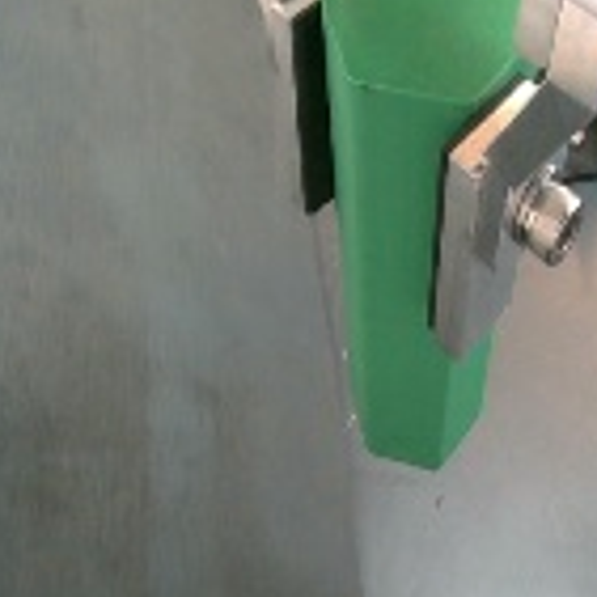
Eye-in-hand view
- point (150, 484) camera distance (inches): 10.1
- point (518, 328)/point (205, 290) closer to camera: point (205, 290)
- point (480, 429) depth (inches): 14.2
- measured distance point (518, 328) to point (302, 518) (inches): 6.7
